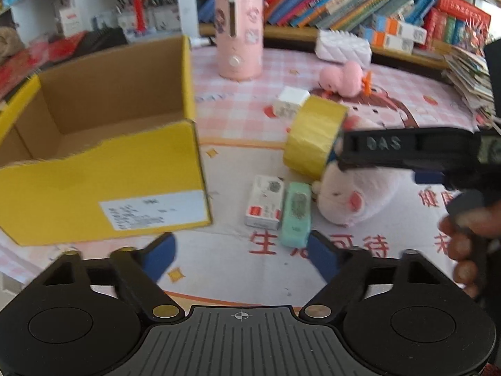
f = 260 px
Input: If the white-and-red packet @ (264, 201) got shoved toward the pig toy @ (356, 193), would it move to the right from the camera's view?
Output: yes
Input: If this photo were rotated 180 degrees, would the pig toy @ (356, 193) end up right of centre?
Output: no
